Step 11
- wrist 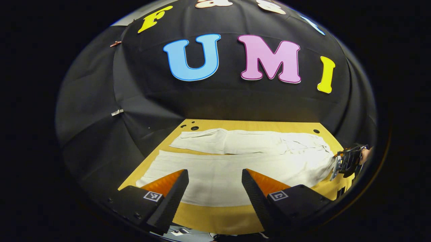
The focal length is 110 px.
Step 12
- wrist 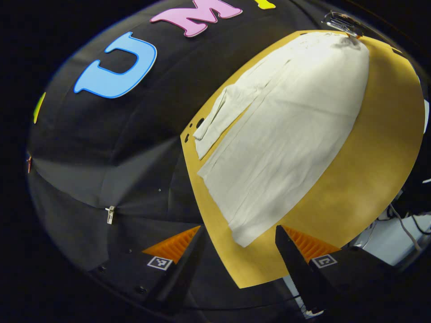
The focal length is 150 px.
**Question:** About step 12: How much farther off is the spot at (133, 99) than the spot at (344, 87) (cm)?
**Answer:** 28.5 centimeters

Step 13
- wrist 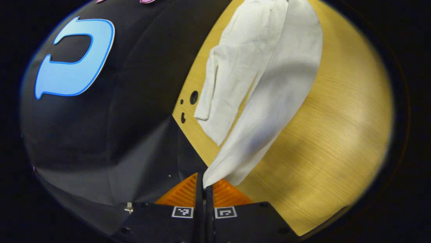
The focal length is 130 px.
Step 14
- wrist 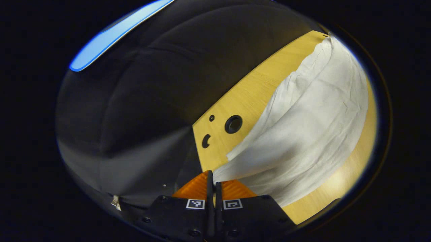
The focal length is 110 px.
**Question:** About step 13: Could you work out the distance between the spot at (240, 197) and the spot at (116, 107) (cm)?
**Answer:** 42.7 centimeters

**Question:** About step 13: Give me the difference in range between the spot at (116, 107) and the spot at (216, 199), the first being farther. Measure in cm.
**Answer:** 22.6 centimeters

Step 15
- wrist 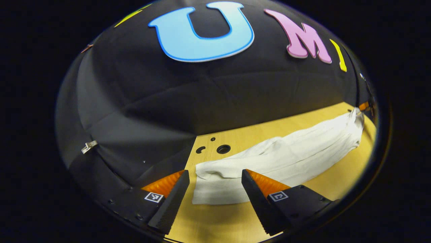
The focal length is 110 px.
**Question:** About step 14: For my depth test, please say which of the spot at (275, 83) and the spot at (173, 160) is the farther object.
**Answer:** The spot at (173, 160)

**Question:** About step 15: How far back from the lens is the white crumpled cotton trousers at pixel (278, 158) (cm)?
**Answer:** 25.7 centimeters

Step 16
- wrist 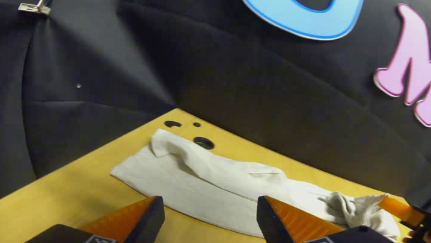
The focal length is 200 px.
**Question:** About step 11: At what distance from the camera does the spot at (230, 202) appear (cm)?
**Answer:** 24.9 centimeters

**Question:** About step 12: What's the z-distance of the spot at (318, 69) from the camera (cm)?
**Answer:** 22.9 centimeters

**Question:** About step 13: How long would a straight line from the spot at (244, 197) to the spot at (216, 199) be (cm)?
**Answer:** 2.3 centimeters

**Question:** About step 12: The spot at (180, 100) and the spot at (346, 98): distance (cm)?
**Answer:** 59.7 centimeters

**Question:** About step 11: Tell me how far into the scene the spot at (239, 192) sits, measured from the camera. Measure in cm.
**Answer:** 28.0 centimeters

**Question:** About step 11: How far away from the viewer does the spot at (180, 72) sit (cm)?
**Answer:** 52.2 centimeters

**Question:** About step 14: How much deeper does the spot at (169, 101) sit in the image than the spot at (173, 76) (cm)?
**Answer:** 4.9 centimeters

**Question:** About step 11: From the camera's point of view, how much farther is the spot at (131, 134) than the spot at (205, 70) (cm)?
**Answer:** 18.5 centimeters

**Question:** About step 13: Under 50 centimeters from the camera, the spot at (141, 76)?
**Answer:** Yes

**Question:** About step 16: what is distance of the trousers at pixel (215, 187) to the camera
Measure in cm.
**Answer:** 31.3 centimeters

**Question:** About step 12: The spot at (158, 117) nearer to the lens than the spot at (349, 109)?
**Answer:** No

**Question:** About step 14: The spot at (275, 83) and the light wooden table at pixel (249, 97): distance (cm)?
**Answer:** 9.2 centimeters

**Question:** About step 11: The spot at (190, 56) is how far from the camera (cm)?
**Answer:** 45.8 centimeters

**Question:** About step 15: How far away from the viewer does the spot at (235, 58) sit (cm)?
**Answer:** 24.2 centimeters

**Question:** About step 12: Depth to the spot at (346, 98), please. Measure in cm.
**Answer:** 16.3 centimeters

